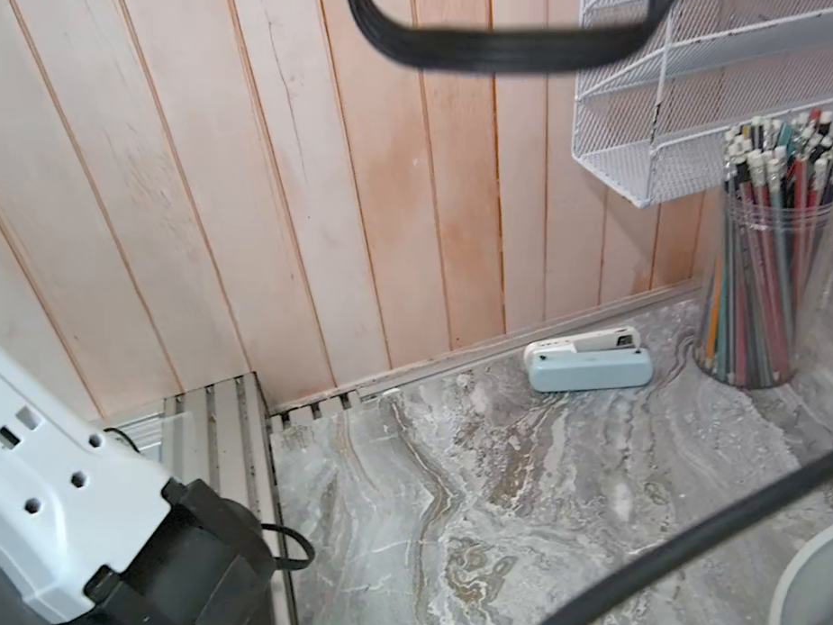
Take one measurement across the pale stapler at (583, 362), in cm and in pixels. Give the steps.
Actual size ≈ 10.7 cm
Edge pixels: (525, 371), (650, 353)
Size in the image = sqrt((650 - 525)^2 + (371 - 353)^2) = 126 px
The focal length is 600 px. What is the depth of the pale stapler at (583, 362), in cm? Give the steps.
Distance from the camera = focal length * actual size / size in the image = 600 * 10.7 / 126 = 51.0 cm
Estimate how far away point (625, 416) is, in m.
0.501
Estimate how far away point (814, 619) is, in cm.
31.3
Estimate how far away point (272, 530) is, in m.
0.450
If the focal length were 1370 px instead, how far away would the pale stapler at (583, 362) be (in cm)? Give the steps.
Distance from the camera = focal length * actual size / size in the image = 1370 * 10.7 / 126 = 116.3 cm
